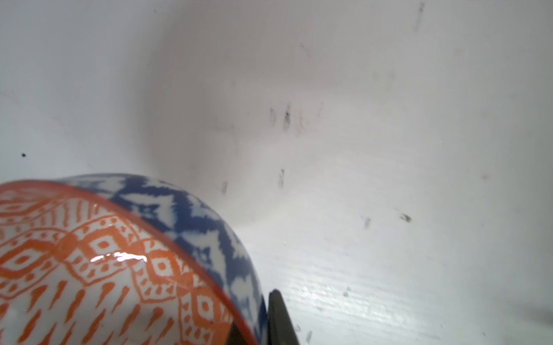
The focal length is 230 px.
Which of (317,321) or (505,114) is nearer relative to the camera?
(505,114)

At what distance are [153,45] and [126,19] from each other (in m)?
0.02

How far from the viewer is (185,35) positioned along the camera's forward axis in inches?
5.52

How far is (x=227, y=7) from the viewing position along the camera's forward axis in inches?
5.36

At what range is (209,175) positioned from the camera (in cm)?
15.7

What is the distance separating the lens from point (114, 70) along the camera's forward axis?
0.15 metres

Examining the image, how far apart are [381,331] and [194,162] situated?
0.17m

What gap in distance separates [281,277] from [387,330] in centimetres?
8.3

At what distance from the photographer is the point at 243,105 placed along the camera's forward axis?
0.15 metres

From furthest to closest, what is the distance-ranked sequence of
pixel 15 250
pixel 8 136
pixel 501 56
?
pixel 8 136
pixel 501 56
pixel 15 250

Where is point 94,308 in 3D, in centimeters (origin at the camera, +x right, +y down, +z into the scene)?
(-8.7, 6.1, 10.4)

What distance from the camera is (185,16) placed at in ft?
0.45

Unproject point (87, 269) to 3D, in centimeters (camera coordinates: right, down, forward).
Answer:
(-9.0, 4.3, 10.4)

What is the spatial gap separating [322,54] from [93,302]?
172 mm

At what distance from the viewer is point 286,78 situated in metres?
0.14

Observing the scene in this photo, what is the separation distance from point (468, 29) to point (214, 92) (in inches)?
5.80

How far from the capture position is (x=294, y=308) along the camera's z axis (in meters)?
0.17

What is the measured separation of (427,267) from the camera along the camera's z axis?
0.531 ft

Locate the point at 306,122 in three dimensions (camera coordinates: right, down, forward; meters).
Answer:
(0.018, -0.030, 0.147)

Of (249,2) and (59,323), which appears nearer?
(59,323)

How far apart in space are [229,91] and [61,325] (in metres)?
0.14

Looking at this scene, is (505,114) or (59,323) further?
(505,114)

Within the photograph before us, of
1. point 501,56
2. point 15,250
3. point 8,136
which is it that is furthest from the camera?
point 8,136
